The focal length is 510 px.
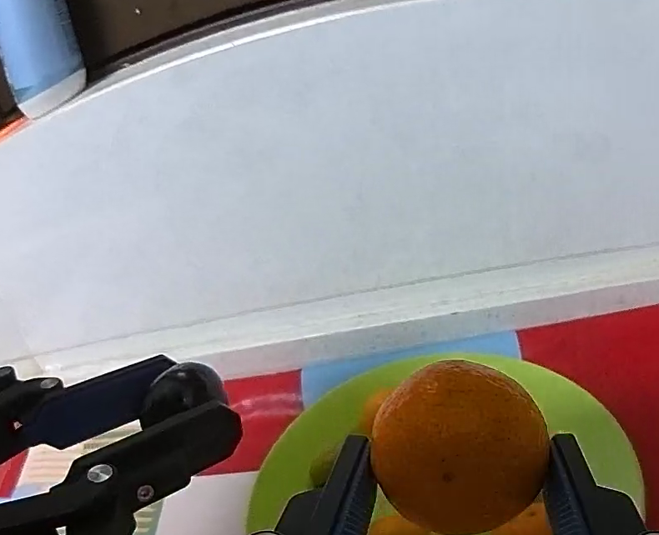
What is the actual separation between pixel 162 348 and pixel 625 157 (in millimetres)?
370

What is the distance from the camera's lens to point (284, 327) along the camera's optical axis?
0.37 metres

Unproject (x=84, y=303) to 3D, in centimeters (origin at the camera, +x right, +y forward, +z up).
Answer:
(-20.6, 39.2, -2.5)

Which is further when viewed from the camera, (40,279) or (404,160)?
(40,279)

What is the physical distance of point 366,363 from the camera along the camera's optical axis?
1.176 ft

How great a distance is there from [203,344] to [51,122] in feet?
0.67

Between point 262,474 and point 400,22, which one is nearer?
point 400,22

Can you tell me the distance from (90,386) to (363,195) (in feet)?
0.70

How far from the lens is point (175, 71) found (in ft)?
0.95

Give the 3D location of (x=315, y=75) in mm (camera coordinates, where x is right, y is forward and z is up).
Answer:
(-12, 285, 111)

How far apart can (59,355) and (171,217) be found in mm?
200

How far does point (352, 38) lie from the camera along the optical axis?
27.2 centimetres

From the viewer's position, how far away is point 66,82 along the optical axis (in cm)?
32.1

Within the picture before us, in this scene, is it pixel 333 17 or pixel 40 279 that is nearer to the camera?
pixel 333 17

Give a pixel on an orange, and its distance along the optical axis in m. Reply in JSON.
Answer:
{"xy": [460, 446], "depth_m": 0.094}

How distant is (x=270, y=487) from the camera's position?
11.34 inches

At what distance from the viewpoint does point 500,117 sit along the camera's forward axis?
28.4 cm

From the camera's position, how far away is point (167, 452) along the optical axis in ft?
0.43
